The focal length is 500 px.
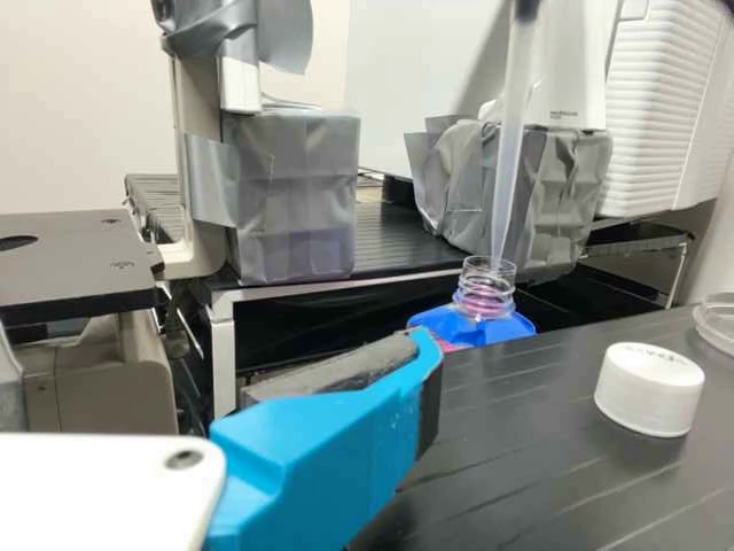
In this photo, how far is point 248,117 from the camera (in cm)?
30.6

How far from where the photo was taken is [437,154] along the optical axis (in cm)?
51.1

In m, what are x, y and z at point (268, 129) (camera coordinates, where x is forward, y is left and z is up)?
(0.314, 0.061, 0.092)

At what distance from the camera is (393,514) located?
161 mm

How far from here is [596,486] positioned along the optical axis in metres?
0.181

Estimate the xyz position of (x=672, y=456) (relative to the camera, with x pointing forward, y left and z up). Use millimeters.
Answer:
(200, -121, -71)

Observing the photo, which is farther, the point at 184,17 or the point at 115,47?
the point at 115,47

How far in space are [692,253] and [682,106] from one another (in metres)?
0.310

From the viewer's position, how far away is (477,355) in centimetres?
26.7

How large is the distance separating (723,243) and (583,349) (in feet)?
1.702

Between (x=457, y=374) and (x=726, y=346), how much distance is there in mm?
172

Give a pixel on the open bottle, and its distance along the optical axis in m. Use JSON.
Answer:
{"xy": [487, 308], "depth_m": 0.315}

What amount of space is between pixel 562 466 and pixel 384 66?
53.6 centimetres

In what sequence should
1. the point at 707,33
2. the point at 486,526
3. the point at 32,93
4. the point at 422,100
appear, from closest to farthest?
the point at 486,526, the point at 707,33, the point at 422,100, the point at 32,93

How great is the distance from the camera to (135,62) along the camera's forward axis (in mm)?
872

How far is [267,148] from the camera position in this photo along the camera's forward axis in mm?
317

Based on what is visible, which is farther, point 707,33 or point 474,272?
point 707,33

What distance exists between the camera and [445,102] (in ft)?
1.788
